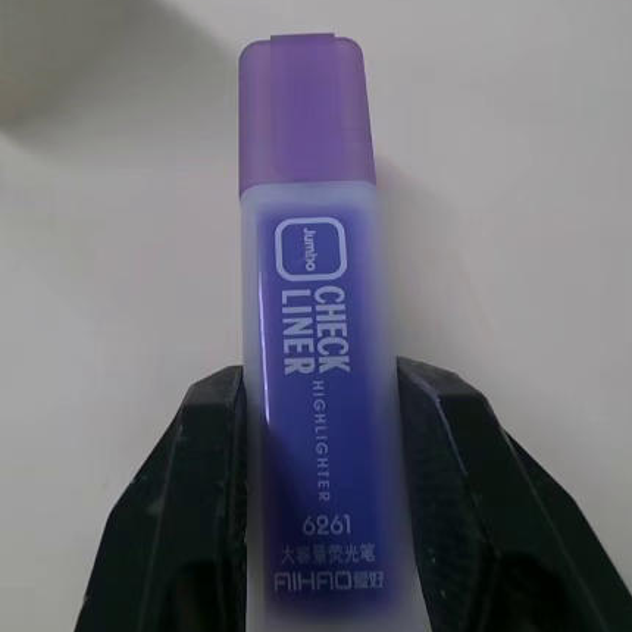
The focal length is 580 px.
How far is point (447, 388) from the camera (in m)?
0.079
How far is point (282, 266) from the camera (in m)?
0.091
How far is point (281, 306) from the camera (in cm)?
8.8
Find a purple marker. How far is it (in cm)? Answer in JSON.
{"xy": [327, 554], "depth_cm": 7.9}
